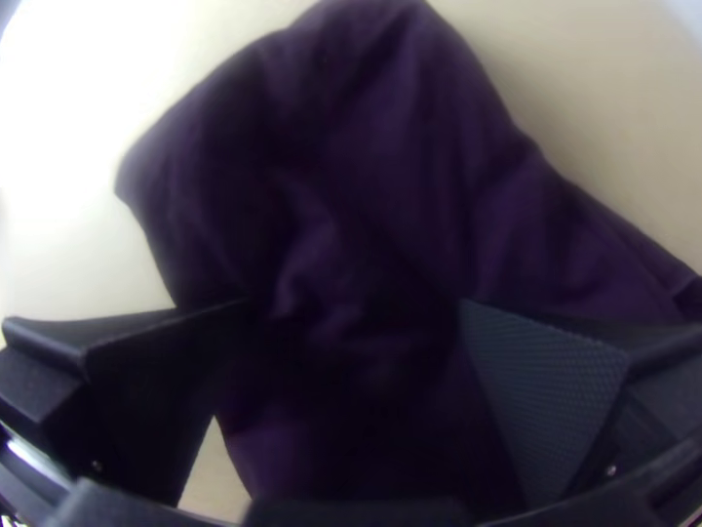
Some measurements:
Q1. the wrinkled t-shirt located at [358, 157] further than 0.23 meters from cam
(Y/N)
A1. N

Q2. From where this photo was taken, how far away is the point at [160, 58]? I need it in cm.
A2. Maybe 16.5 centimeters.

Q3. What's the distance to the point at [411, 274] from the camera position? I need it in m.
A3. It's roughly 0.108 meters from the lens.

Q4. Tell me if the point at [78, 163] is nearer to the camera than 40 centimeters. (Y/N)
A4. Y

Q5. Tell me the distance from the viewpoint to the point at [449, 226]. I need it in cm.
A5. Around 10.4 centimeters.

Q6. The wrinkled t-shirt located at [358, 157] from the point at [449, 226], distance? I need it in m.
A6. The distance is about 0.037 meters.

